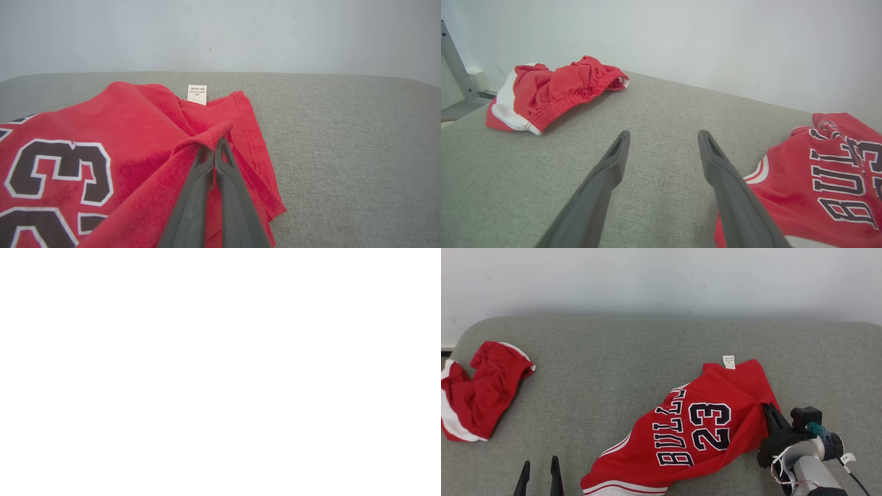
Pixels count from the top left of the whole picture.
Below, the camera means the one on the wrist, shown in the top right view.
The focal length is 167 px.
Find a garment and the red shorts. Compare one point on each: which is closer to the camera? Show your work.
Garment: at (820, 179), depth: about 18.0 cm
Red shorts: at (555, 89), depth: about 23.4 cm
Depths: 18.0 < 23.4
Closer: garment
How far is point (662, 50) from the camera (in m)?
0.570
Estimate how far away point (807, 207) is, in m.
0.159
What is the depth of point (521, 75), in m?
0.273
